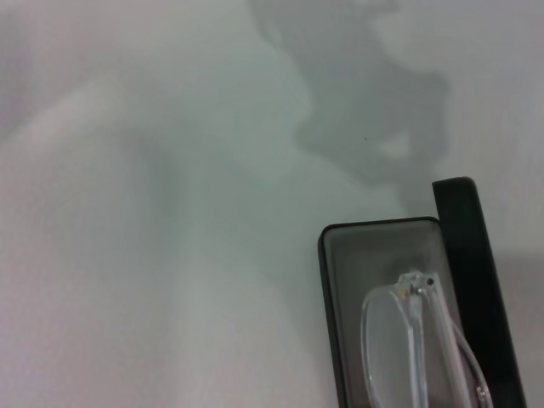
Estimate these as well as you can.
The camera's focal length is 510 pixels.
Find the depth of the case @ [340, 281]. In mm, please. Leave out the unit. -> 266
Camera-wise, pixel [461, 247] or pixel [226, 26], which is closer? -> pixel [461, 247]
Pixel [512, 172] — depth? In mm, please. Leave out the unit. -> 302
